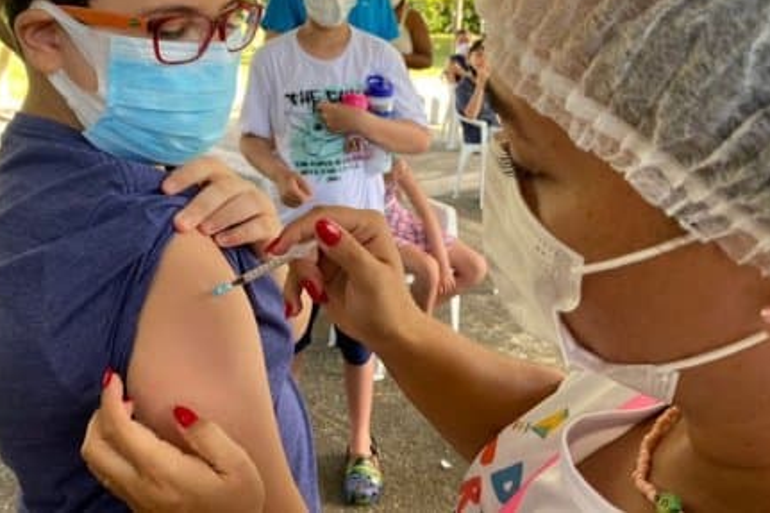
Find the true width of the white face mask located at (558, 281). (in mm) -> 149 mm.
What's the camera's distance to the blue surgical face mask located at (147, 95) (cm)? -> 87.5 cm.
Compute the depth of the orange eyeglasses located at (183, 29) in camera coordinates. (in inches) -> 33.9 in.
